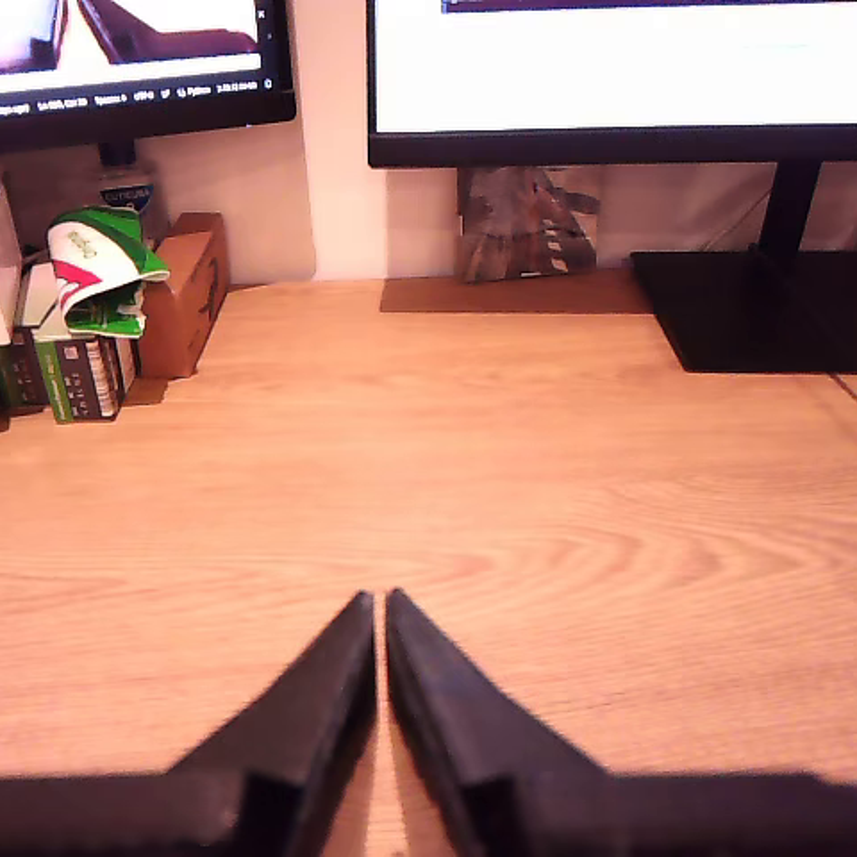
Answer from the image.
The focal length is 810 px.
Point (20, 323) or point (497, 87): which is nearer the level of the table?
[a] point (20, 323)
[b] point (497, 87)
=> a
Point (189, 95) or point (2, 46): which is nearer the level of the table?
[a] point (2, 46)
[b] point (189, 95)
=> b
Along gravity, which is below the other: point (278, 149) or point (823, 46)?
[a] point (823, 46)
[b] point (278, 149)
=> b
